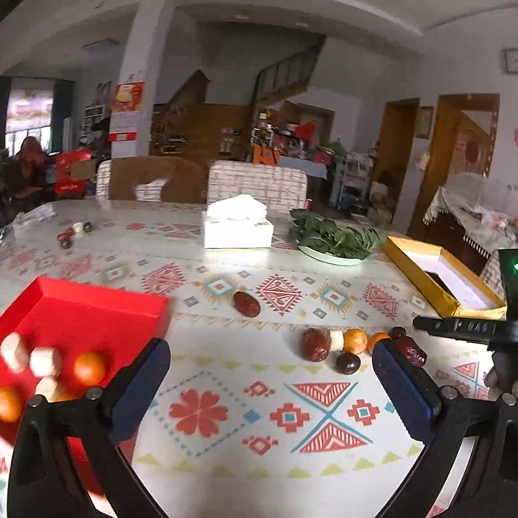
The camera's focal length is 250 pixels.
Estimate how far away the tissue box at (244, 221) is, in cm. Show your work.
Real size ≈ 13.5 cm
Edges: (202, 222), (269, 221)
Apparent size = √((269 − 202)² + (222 − 221)²) = 67 px
Depth = focal length × real size / apparent size = 250 × 13.5 / 67 = 50.4 cm
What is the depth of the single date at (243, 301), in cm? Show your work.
Real size ≈ 4.3 cm
Edges: (233, 294), (259, 314)
Apparent size = √((259 − 233)² + (314 − 294)²) = 33 px
Depth = focal length × real size / apparent size = 250 × 4.3 / 33 = 32.6 cm
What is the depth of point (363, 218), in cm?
342.2
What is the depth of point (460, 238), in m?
1.323
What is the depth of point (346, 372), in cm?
24.3
